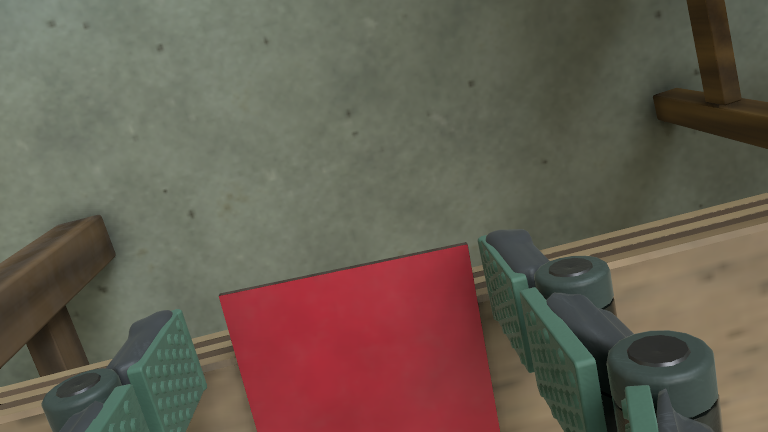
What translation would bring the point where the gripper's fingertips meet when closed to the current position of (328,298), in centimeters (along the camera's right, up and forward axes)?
(-0.4, 0.8, 2.1)

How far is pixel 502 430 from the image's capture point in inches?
8.05

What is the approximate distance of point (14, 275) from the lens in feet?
2.116

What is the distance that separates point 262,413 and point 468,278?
2.81 inches

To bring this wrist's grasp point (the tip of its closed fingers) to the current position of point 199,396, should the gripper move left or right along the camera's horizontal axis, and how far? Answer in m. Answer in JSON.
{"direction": "left", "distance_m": 0.038}

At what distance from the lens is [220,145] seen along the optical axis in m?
0.854

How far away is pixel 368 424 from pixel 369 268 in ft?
0.159

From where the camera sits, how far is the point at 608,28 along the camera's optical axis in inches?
33.24

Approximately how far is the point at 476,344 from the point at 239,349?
0.221 feet

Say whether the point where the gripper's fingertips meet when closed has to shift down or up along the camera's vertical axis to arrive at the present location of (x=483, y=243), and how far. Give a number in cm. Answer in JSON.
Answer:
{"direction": "up", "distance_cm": 2.4}

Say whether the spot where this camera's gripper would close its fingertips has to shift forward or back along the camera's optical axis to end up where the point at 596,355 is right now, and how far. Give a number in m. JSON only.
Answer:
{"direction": "back", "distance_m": 0.048}

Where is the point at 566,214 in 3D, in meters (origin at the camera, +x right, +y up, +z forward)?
(0.244, 0.002, 0.904)

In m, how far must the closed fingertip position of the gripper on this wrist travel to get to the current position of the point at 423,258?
0.035

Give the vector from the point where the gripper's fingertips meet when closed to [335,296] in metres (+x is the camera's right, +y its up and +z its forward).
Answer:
(-0.002, 0.009, 0.021)

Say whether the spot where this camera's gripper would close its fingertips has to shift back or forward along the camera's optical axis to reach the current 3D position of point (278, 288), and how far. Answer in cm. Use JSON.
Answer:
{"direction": "forward", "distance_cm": 1.9}

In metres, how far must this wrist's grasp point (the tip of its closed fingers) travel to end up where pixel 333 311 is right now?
0.022

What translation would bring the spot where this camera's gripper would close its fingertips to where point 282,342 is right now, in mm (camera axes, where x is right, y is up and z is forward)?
(-18, -5, 23)

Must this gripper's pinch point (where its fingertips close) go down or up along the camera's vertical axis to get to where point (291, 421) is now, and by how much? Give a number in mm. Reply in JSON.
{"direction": "down", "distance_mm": 29}

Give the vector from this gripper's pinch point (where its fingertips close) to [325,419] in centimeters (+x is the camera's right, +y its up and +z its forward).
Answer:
(-0.6, -2.8, 3.0)

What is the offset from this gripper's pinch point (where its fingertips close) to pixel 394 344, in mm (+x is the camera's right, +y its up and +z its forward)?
(14, -6, 26)
